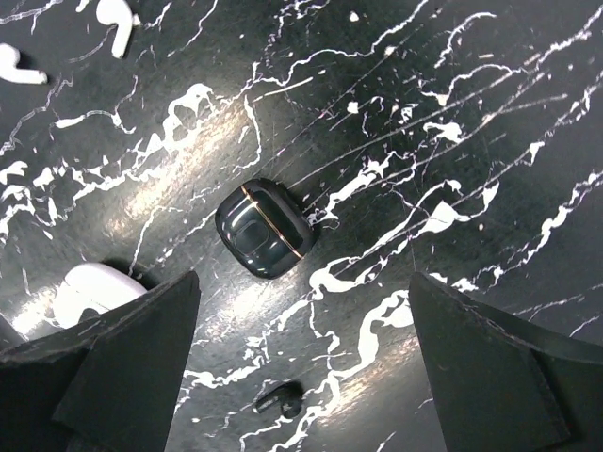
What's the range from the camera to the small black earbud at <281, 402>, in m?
Roughly 0.223 metres.
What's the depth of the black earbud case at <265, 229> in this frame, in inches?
Roughly 7.7 inches.
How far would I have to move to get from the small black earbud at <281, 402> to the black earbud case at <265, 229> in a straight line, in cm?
Roughly 10.9 centimetres.
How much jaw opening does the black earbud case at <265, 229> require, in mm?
Roughly 44 millimetres.
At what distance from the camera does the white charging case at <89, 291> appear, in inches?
Roughly 8.3 inches.
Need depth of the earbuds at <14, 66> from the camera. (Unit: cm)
Roughly 22.0 centimetres.
